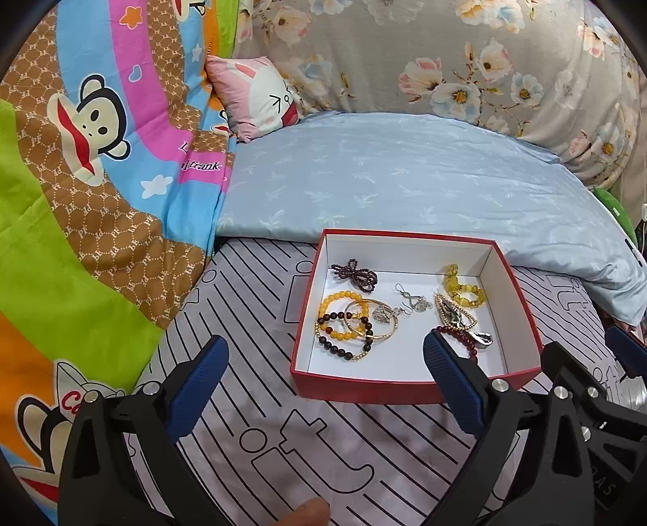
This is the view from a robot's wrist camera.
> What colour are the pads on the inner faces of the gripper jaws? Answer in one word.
Blue
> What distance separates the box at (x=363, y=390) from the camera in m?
0.173
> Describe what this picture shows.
Robot grippers reach over a bed towards an open box of bracelets and other jewellery, with a colourful cartoon blanket and pillows around it.
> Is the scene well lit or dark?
The scene is well lit, with soft, even light.
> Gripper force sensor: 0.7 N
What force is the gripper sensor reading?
The gripper force sensor reads 0.7 N.
